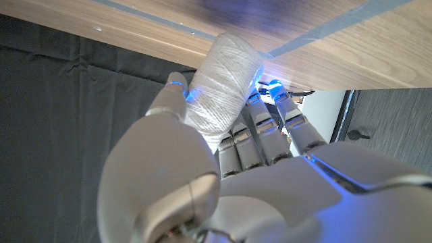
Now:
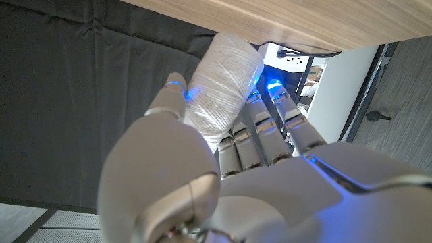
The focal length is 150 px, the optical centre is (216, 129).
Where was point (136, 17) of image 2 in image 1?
[123, 55]
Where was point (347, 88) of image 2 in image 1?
[329, 109]
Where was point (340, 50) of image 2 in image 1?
[314, 90]
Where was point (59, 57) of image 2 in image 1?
[41, 93]
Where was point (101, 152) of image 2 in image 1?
[82, 186]
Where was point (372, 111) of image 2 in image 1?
[352, 130]
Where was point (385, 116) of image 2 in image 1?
[364, 135]
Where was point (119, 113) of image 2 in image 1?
[102, 145]
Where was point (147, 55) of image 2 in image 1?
[133, 89]
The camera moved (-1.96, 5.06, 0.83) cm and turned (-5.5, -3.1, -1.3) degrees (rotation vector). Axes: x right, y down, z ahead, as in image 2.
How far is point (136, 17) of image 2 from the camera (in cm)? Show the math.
Same point in image 1: (123, 55)
Lens distortion: small, but non-square pixels can throw off triangulation
Depth ~ 48.1 cm
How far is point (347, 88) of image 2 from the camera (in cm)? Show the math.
Same point in image 1: (329, 109)
Lens distortion: small
Without the rotation = (329, 109) rotated by (5.5, 3.1, 1.3) degrees = (345, 96)
Parallax in y = 96 - 88 = 8 px, too small to triangulate
Depth ~ 137.4 cm
